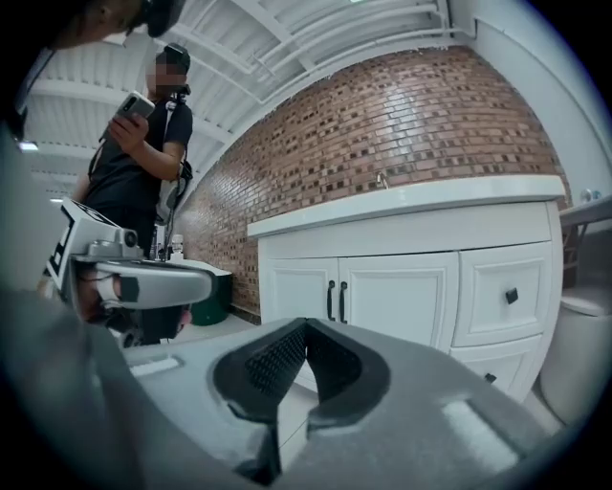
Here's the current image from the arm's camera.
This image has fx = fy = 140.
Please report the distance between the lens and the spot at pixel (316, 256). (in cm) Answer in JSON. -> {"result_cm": 42.7}
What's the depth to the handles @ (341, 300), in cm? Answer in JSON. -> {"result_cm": 36.2}
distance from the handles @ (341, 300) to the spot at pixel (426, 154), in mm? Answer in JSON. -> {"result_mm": 923}
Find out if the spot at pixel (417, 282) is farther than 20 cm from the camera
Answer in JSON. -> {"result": true}
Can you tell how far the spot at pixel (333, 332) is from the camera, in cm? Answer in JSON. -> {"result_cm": 7.7}
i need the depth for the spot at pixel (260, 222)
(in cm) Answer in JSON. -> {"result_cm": 51.2}
